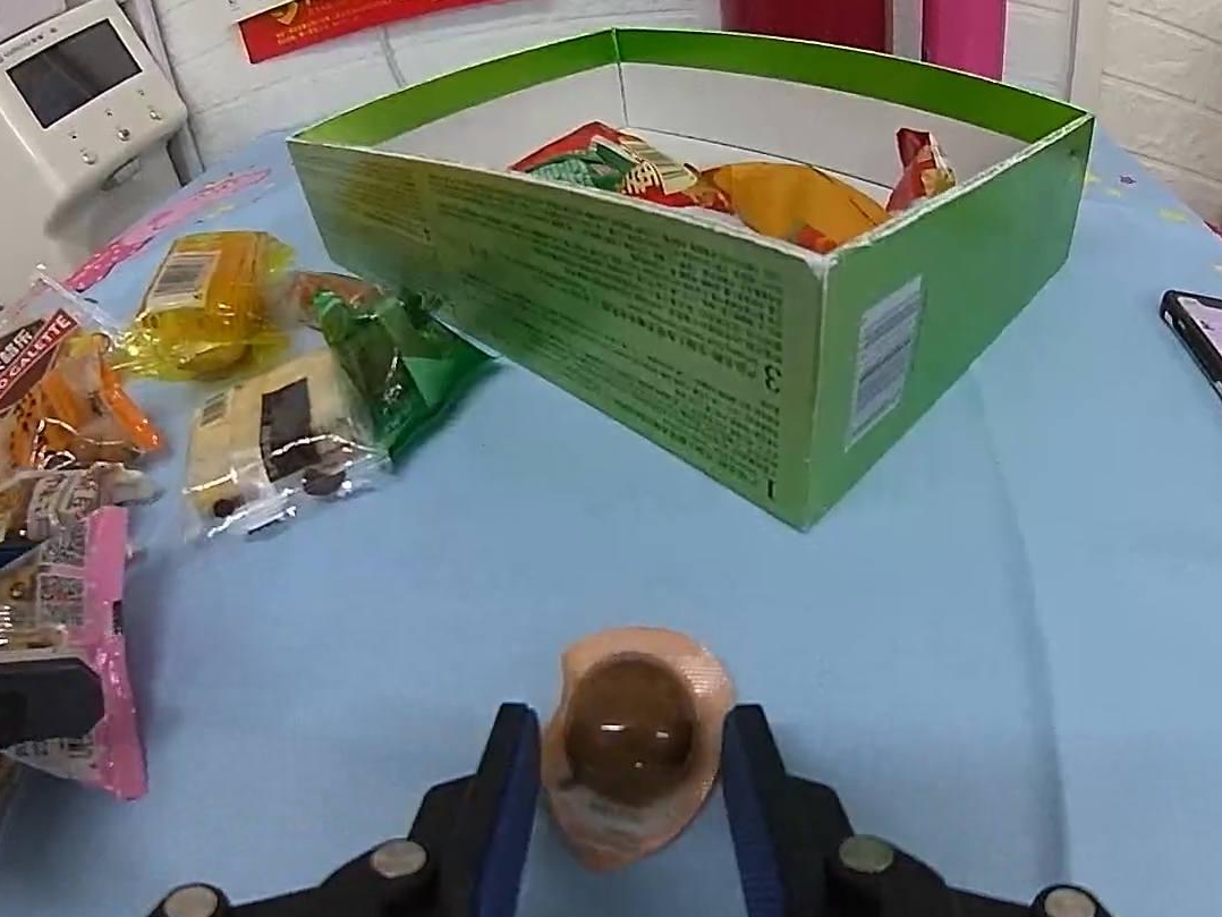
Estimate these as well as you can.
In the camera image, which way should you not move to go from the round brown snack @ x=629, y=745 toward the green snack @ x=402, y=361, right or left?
right
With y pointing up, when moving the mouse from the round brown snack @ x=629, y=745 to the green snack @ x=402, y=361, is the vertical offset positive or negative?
positive
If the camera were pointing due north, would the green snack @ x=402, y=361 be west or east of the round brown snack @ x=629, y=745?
west
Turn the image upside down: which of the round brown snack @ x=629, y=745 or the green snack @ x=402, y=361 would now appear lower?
the green snack
